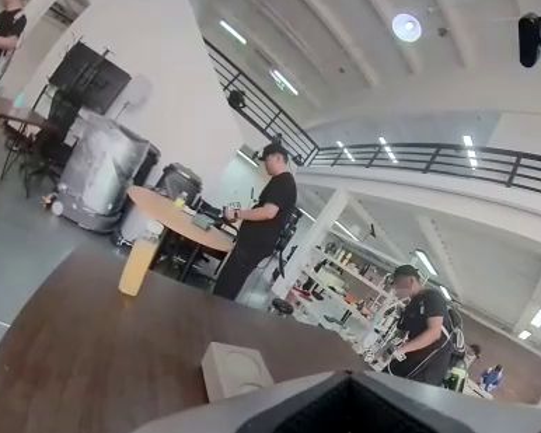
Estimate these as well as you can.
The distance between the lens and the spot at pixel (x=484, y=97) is 2.155 m.
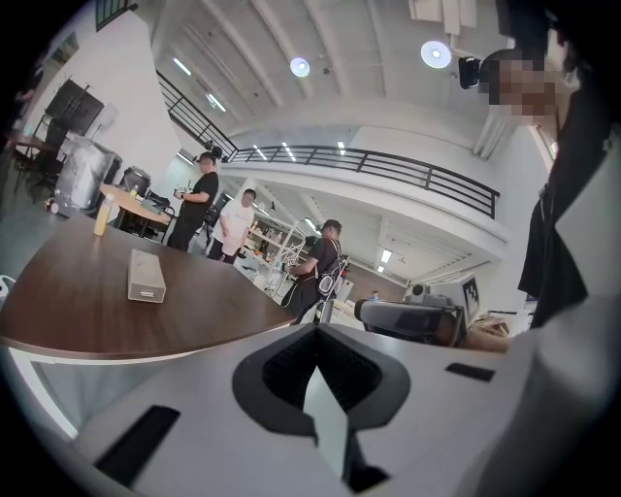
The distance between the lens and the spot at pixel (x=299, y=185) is 2.664 m.
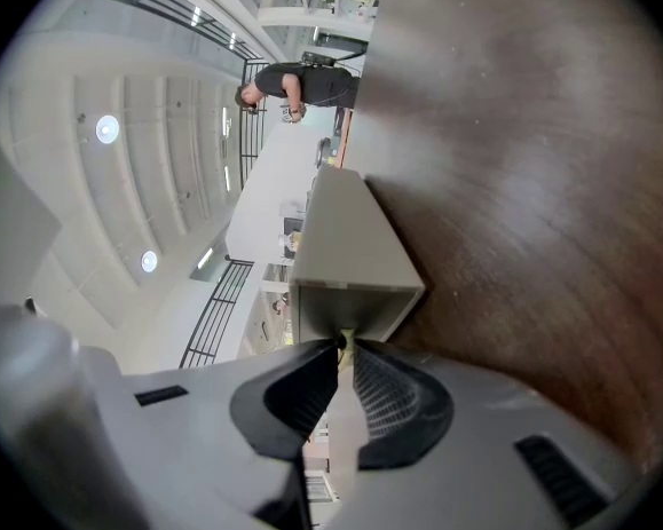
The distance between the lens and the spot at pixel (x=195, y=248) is 4.700 m.
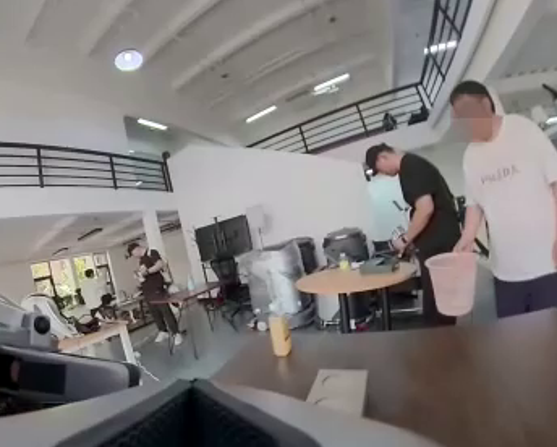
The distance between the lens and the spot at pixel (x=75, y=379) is 0.088 m.
